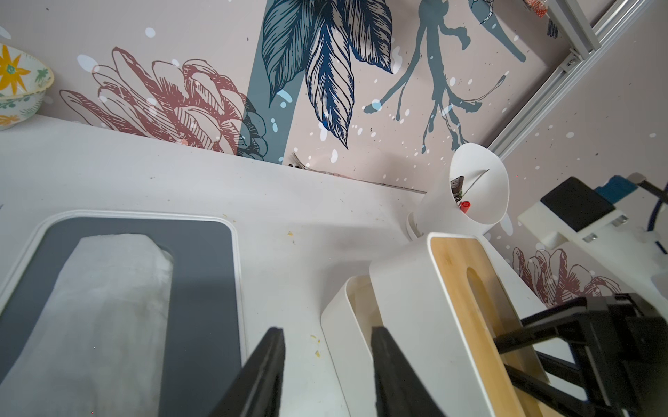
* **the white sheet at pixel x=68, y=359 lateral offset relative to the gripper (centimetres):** left 17.6
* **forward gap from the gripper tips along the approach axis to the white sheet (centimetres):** 3.4
